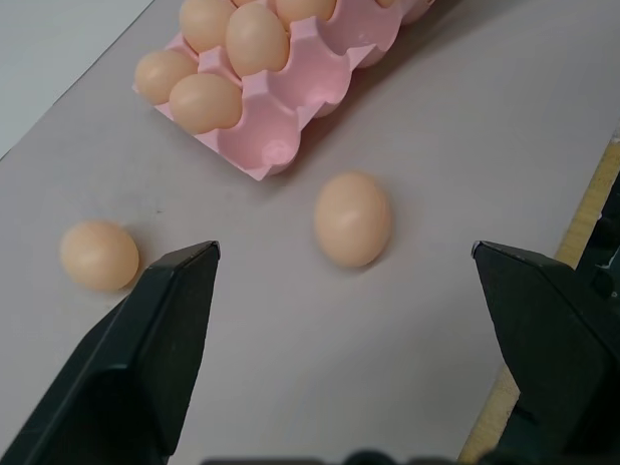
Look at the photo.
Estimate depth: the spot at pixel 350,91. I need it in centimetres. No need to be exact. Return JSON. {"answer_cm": 25}
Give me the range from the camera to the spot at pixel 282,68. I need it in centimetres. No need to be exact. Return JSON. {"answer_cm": 24}
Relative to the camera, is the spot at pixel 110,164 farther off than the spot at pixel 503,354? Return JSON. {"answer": true}
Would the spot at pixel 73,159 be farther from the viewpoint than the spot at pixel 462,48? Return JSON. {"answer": true}
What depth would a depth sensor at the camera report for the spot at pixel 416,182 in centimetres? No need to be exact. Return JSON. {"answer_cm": 21}
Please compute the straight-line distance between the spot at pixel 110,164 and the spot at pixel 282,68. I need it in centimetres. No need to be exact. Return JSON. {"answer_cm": 14}
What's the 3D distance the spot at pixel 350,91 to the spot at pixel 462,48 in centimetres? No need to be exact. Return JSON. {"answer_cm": 7}
